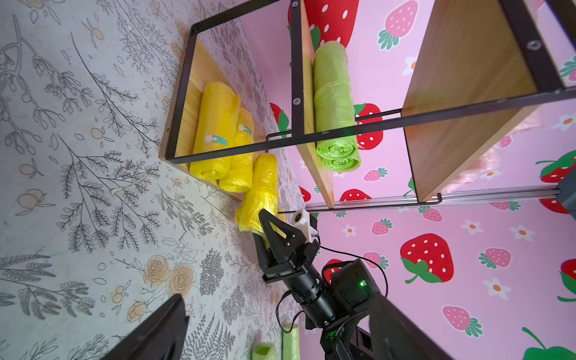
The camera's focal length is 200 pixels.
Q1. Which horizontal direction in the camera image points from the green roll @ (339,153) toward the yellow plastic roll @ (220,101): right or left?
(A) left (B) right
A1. A

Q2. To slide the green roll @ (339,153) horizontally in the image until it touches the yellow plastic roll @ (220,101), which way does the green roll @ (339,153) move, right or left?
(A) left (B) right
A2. A

